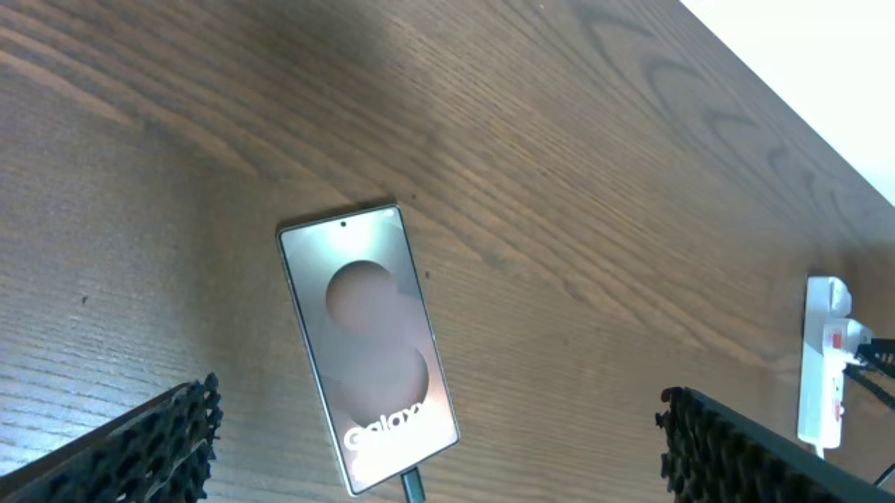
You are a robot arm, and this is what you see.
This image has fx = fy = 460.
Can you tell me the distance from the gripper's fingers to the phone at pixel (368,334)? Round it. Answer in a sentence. The distance from the fingertips to the phone at pixel (368,334) is 19 cm.
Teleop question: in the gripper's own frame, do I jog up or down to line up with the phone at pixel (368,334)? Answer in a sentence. For pointing at the phone at pixel (368,334), the required vertical shift in the gripper frame is down.
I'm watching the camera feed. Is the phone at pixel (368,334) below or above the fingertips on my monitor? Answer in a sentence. The phone at pixel (368,334) appears above the fingertips in the frame.
